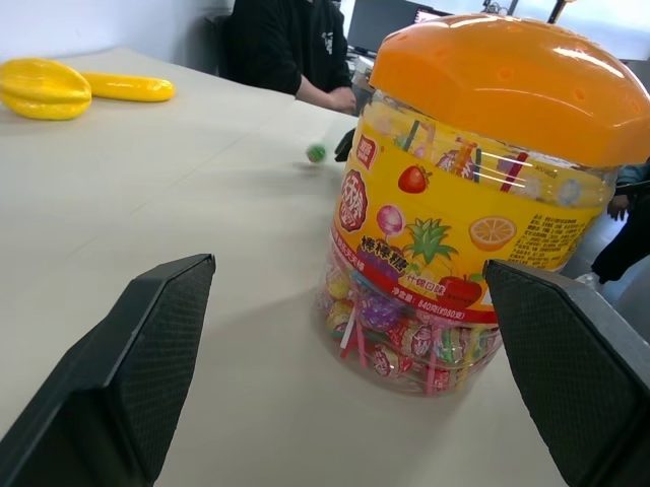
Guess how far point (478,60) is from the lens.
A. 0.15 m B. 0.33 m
A
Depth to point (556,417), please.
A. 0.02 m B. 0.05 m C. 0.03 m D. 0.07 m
D
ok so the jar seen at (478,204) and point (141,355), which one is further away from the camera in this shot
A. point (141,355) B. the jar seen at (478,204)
B
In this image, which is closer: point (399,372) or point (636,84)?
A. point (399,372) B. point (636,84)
B
